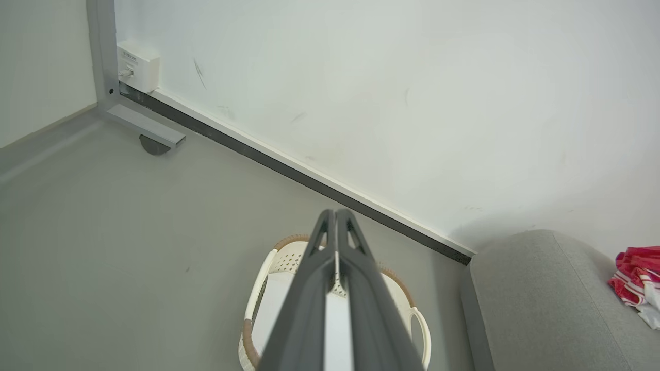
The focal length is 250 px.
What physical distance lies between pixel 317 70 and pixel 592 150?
2.256ft

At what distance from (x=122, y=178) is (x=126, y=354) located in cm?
36.4

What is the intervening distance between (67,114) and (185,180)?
9.98 inches

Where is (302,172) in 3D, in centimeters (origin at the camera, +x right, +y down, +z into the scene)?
(-8.4, -7.1, 75.5)

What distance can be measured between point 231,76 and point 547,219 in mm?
967

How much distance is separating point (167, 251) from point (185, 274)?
2.41 inches

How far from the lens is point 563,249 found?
1.794 ft

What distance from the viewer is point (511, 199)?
0.706m

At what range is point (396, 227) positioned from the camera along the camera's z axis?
84.3 centimetres

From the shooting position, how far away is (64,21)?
1.267 ft

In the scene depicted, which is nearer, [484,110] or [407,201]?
[484,110]

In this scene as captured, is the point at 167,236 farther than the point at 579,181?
No

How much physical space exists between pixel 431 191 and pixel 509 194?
211 mm

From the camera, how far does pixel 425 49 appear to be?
0.516 meters

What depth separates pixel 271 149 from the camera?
2.387ft

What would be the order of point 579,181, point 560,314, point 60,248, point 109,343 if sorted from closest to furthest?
point 109,343 < point 60,248 < point 560,314 < point 579,181

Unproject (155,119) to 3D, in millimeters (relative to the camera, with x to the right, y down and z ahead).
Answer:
(-484, -214, 683)

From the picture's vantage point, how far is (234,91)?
0.642m

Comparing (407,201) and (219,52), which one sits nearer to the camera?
(219,52)

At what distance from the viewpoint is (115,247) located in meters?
0.451

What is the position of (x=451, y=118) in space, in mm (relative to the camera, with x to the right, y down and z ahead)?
(288, -187, 595)

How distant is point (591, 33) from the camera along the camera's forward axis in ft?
1.463

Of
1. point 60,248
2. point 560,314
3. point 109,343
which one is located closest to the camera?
point 109,343
